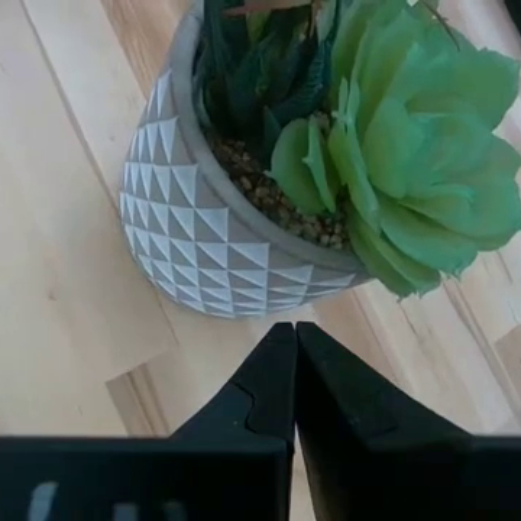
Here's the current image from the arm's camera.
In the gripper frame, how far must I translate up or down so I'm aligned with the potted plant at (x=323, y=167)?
You need 3.4cm up.
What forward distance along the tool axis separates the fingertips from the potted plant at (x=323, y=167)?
That'd be 3.9cm.
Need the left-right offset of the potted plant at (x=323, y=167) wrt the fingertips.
1.0cm right, roughly.
